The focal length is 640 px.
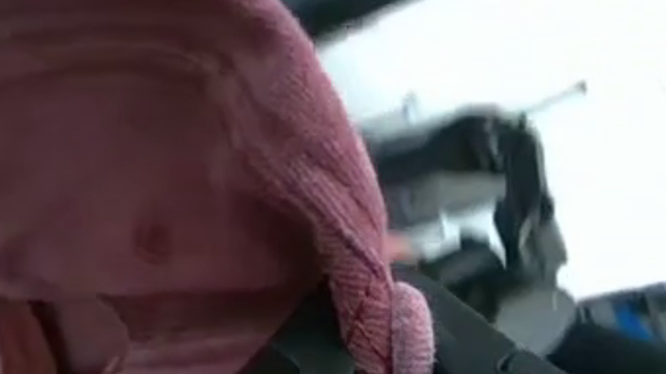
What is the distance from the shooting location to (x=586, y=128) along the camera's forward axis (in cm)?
341.1

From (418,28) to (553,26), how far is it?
0.65 meters

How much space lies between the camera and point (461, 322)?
81mm

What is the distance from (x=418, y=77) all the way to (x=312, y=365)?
330.6cm

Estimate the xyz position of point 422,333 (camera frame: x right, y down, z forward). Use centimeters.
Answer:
(1.0, 1.8, 7.7)

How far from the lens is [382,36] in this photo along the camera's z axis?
3.21 m

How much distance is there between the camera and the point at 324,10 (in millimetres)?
3019

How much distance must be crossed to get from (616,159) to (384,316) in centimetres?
371.8

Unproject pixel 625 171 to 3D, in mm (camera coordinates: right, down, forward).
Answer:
(1568, -84, 3516)

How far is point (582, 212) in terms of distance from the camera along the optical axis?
3622 millimetres

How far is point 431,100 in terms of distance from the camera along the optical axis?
334.6 cm

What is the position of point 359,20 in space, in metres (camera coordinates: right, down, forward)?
(0.120, -0.791, 3.027)

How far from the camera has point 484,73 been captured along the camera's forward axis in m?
3.28

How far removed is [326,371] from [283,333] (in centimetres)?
1.0

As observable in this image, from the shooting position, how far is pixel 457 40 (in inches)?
126.13

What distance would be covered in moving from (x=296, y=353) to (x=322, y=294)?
0.77 inches

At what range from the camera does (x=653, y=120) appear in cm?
338.5
